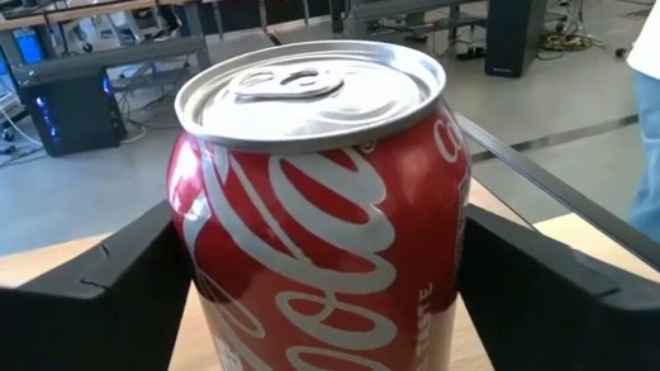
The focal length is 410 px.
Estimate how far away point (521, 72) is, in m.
2.900
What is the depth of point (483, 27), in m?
3.467
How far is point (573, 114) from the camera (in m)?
2.372
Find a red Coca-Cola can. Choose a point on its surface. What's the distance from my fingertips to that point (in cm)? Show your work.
Where the fingertips would meet: pixel (330, 212), depth ≈ 10.9 cm
Red Coca-Cola can: pixel (321, 163), depth ≈ 6.8 cm
Ahead = object depth - fingertip depth = 6.8 - 10.9 = -4.1 cm
Right of the fingertips ≈ -0.6 cm
Down from the fingertips ≈ -1.5 cm
Distance = sqrt(ahead^2 + right^2 + down^2) = sqrt((-4.1)^2 + (-0.6)^2 + (-1.5)^2) = 4.4 cm
